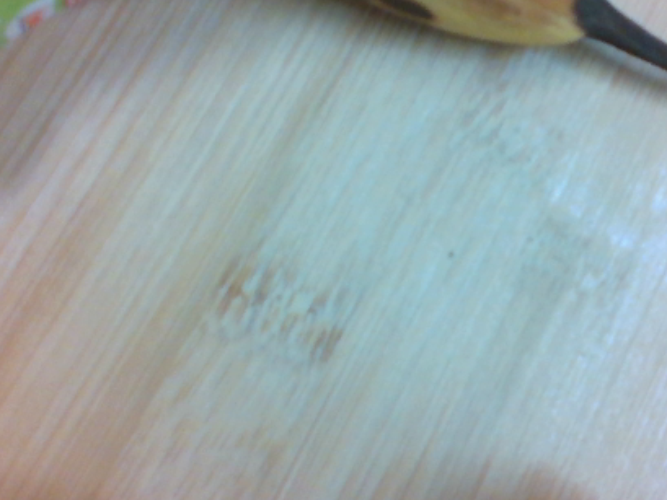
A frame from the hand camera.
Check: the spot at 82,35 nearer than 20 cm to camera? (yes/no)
yes

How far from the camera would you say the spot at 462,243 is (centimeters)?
Close to 15.8 cm.

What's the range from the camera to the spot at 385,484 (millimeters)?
The depth is 153 mm.

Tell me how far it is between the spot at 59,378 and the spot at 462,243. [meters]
I get 0.064 m.

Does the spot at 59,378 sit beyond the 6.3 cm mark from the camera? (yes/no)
yes

